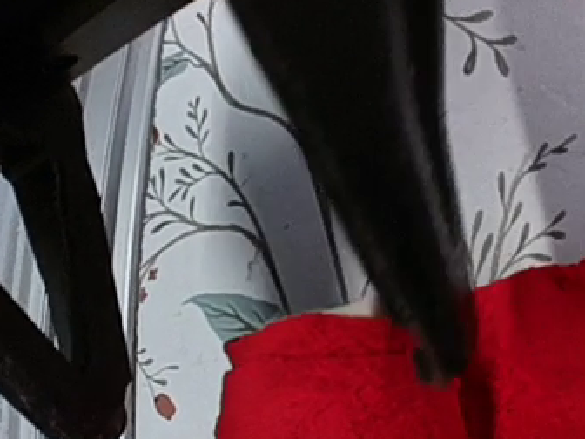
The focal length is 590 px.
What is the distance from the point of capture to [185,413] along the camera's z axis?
5.67 inches

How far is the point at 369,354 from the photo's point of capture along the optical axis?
0.086 meters

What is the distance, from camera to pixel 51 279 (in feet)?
0.356

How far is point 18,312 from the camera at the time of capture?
8.9 centimetres

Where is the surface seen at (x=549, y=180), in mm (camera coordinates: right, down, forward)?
(51, -8, 111)

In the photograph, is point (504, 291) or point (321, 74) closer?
point (321, 74)

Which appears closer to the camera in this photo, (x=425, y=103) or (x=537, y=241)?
(x=425, y=103)

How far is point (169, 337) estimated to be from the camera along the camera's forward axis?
0.509 feet

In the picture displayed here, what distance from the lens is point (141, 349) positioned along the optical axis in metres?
0.161

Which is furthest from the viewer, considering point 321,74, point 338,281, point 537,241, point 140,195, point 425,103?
point 140,195

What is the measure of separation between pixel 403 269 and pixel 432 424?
0.112 ft

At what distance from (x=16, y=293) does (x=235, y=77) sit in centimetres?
11.5

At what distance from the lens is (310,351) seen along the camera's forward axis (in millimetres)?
88

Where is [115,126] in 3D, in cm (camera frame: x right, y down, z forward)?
(-6.3, -3.3, 20.4)

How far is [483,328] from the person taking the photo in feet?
0.317

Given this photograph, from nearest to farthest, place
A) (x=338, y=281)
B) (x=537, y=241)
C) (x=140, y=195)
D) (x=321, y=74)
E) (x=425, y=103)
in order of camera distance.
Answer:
(x=321, y=74) → (x=425, y=103) → (x=537, y=241) → (x=338, y=281) → (x=140, y=195)

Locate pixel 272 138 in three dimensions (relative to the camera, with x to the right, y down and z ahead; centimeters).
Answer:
(-0.5, -2.1, 15.7)

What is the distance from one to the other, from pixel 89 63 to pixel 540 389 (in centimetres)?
10.9

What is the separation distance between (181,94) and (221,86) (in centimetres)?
1.8

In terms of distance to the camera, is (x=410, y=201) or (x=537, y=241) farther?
(x=537, y=241)

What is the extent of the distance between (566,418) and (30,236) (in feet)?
0.350

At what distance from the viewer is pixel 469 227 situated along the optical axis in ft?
0.385

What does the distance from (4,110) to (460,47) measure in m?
0.100
